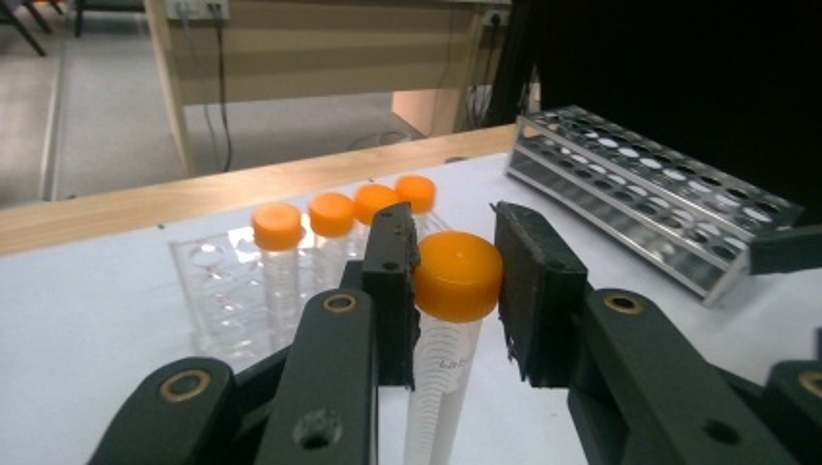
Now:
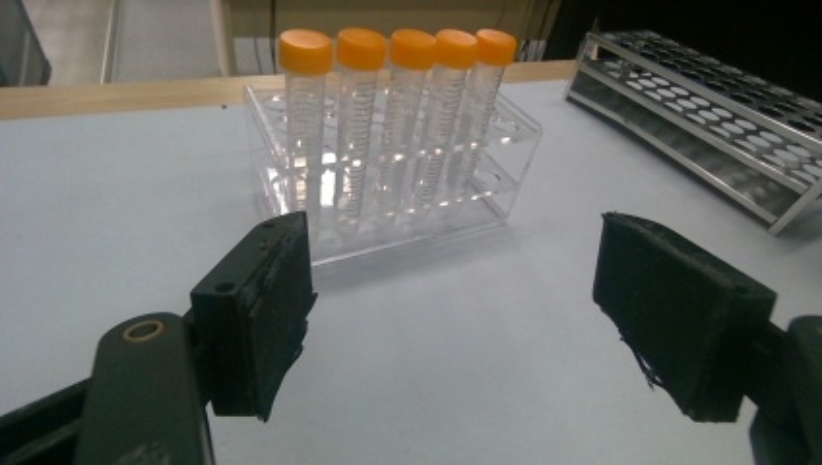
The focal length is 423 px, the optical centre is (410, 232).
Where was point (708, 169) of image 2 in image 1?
[640, 244]
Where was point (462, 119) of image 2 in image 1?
hidden
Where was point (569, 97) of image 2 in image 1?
[509, 173]
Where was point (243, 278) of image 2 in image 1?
on the gripper
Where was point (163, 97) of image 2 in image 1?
[98, 215]
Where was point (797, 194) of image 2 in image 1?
[722, 271]
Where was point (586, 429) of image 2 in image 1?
out of view
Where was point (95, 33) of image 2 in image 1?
[38, 105]
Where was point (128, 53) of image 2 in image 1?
[75, 123]
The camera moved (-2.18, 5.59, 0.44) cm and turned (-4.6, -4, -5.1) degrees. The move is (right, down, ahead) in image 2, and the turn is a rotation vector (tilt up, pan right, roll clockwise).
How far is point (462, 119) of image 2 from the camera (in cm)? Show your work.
In image 1: hidden, so can't triangulate
Estimated depth ≈ 22.4 cm
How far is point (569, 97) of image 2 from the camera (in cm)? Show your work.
In image 1: (509, 173)
Lens distortion: small
With the camera's turn undone = (509, 173) rotated by (4.6, 4, 5.1) degrees = (549, 147)
Disparity in y = 147 − 97 = 50 px
Pixels from centre = 147 − 232 = -85 px
Depth = (focal length × move down − pixels from centre × move ahead) ÷ disparity = (423 × 5.59 − (-85) × 0.44) ÷ 50 = (2364.57 − (-37.4)) ÷ 50 = 2401.97 ÷ 50 = 48.0 cm
